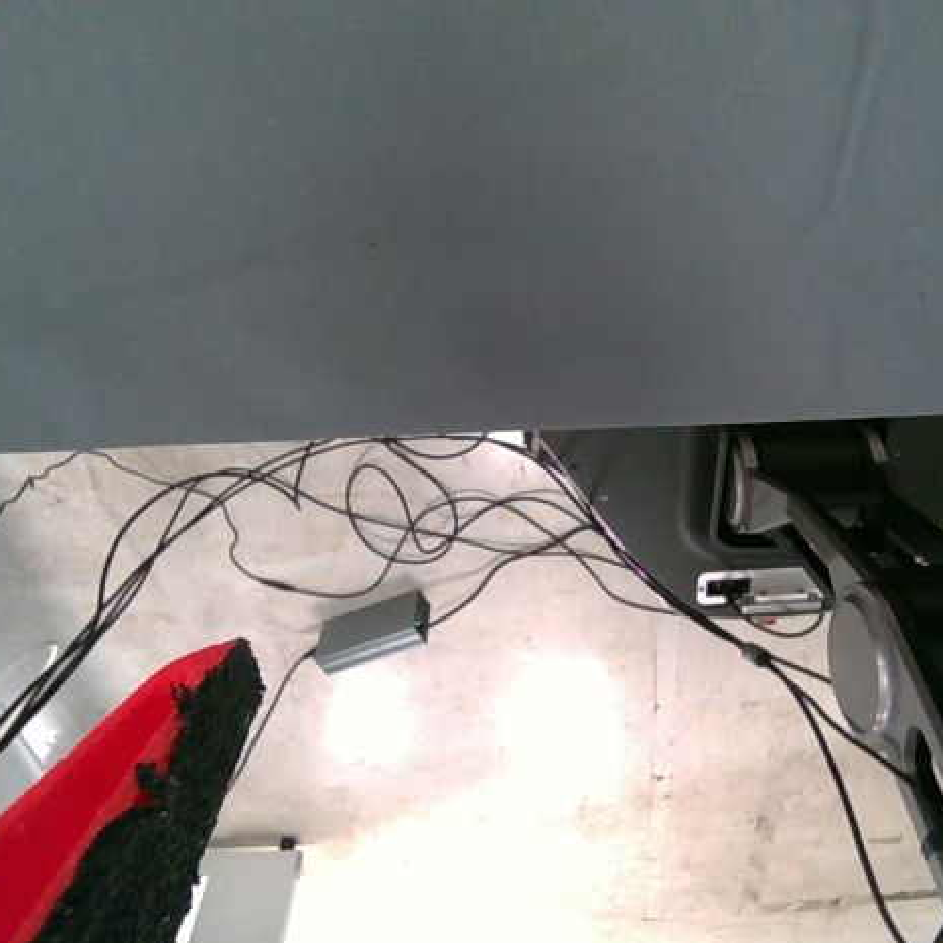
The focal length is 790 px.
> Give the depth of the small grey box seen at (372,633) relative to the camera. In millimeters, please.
1423
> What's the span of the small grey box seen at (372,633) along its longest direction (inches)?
8.8
